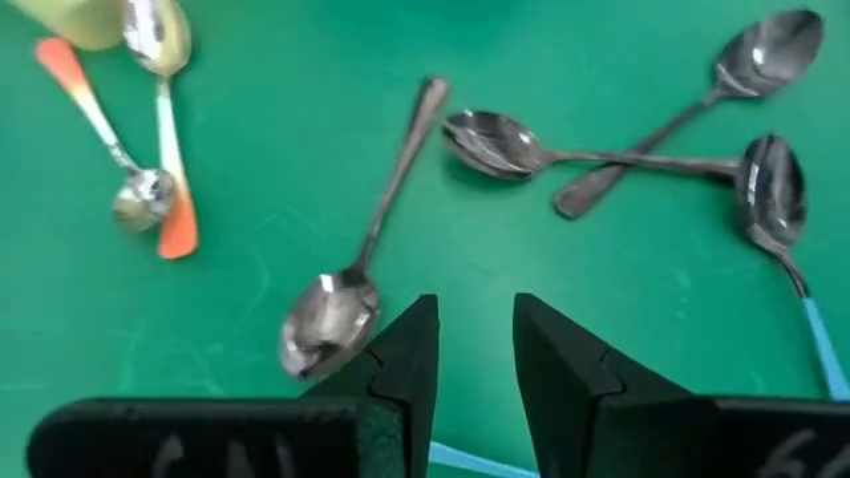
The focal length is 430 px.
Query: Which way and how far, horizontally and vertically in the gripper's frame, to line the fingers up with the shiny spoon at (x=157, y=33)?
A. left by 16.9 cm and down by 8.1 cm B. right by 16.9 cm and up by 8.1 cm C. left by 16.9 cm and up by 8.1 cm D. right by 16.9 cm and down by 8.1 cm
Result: C.
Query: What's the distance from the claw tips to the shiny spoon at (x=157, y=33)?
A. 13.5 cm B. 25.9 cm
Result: B.
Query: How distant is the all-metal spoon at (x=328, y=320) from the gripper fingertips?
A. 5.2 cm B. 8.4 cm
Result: B.
